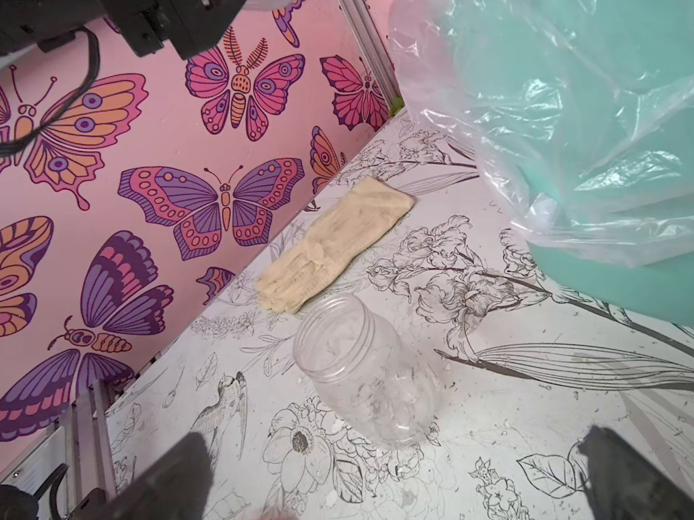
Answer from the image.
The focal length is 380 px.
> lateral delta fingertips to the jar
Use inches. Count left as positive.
+0.7
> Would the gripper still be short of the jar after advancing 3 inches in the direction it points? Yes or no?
Yes
